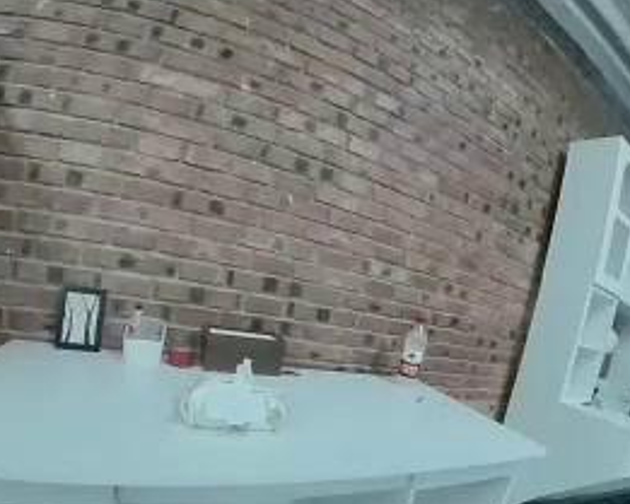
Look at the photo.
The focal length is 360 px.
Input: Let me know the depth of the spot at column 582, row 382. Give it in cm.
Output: 114
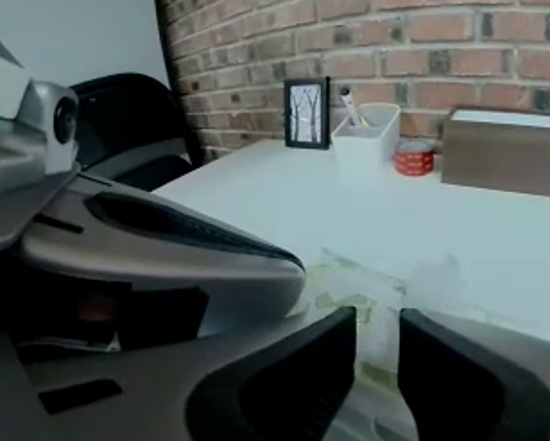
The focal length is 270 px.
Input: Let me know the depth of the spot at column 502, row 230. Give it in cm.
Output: 22
